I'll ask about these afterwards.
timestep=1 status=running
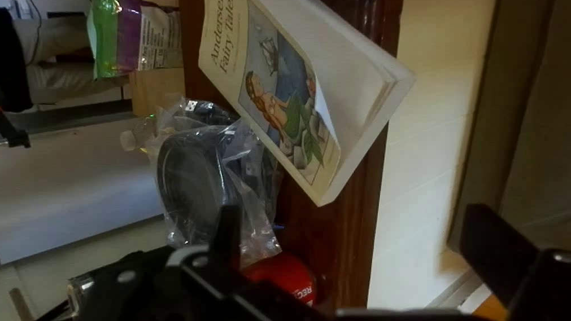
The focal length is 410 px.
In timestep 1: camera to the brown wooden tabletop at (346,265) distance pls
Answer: 36.6cm.
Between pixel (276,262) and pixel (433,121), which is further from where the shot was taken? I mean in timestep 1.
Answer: It's pixel (433,121).
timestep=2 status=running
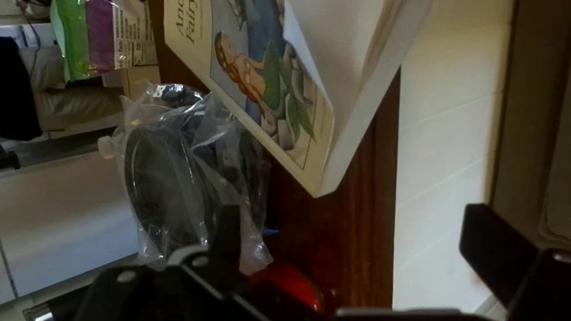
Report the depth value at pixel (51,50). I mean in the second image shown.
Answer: Around 199.2cm.
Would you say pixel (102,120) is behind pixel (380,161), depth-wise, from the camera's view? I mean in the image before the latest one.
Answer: yes
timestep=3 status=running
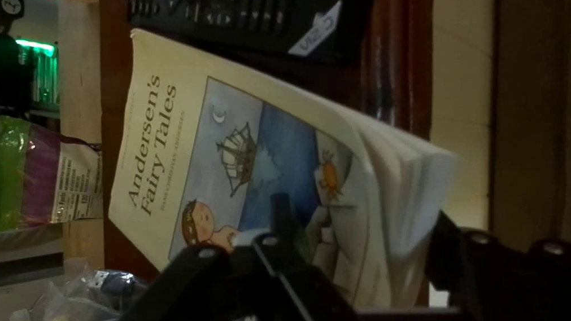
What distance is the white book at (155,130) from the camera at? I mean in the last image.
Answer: Around 21.6cm.
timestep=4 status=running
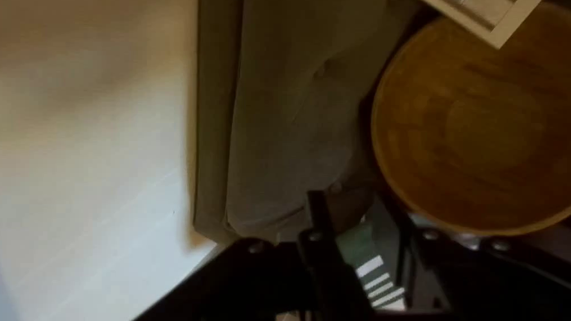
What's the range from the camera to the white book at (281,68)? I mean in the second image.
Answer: About 22.7cm from the camera.
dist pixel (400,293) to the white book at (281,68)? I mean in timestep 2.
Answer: My estimate is 36.2cm.
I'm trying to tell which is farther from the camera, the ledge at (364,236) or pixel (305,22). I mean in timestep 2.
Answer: Probably the ledge at (364,236).
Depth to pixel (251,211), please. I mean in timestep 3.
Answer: Close to 17.3cm.
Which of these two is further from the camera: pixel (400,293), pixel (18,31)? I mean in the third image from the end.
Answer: Pixel (18,31) is more distant.
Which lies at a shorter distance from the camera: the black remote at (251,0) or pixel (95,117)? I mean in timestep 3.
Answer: The black remote at (251,0) is closer.
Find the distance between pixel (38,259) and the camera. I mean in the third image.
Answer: Close to 213.4cm.
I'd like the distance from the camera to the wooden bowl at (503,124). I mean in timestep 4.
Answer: Approximately 54.9cm.
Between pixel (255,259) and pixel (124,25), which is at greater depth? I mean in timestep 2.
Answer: pixel (124,25)
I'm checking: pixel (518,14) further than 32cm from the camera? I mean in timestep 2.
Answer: yes
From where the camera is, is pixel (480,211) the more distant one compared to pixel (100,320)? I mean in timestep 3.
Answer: yes
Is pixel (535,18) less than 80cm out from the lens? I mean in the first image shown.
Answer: yes
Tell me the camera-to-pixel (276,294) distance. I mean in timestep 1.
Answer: Depth: 9.3cm.
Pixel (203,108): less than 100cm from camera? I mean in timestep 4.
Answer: yes
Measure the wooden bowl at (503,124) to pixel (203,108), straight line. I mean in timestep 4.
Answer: roughly 39.7cm
